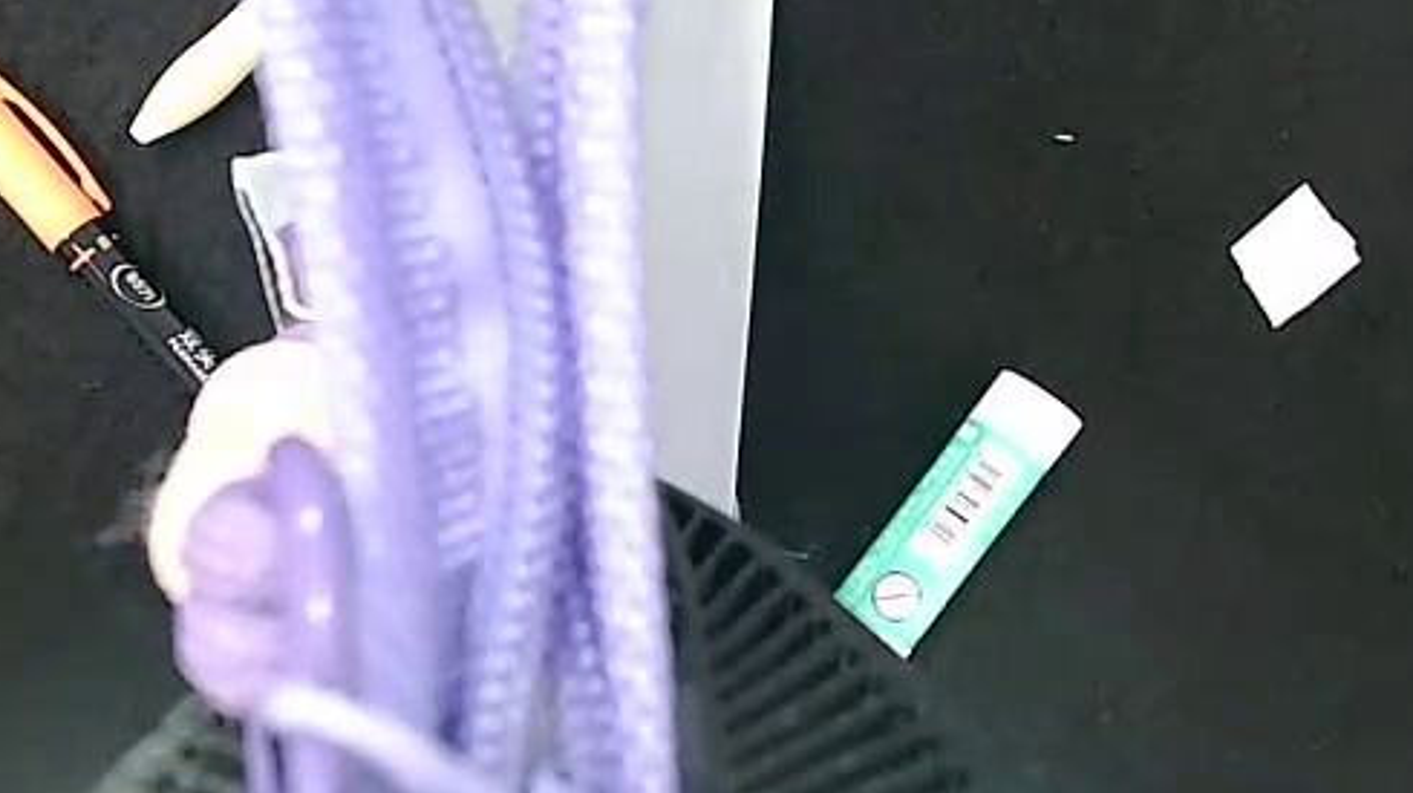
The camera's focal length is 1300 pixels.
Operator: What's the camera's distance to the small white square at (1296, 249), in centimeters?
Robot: around 28 centimeters
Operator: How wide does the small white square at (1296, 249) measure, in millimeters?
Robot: around 24 millimeters
